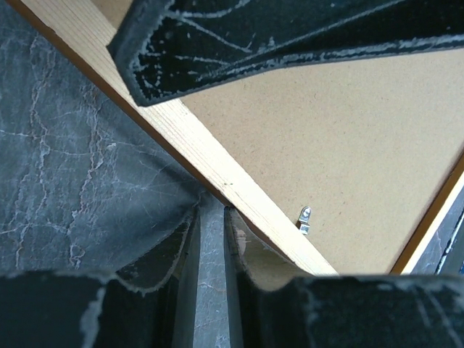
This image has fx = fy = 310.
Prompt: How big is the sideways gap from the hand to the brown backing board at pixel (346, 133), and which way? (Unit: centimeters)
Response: Right by 8.4 cm

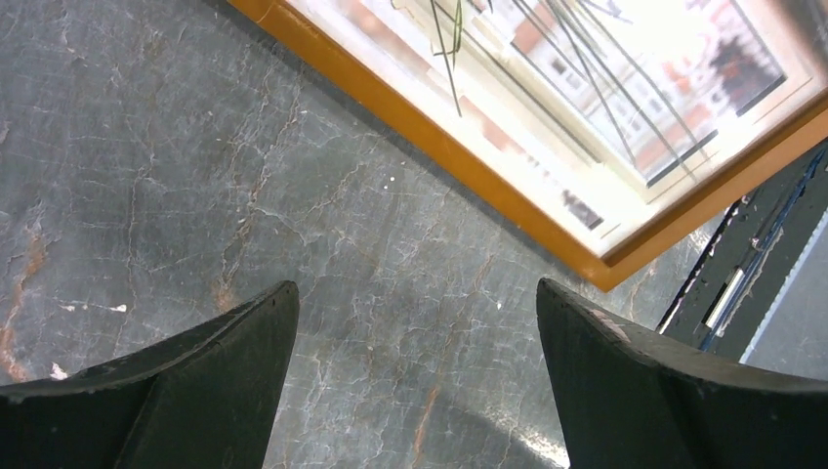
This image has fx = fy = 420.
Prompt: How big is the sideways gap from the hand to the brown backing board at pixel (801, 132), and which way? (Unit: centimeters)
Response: Right by 24.9 cm

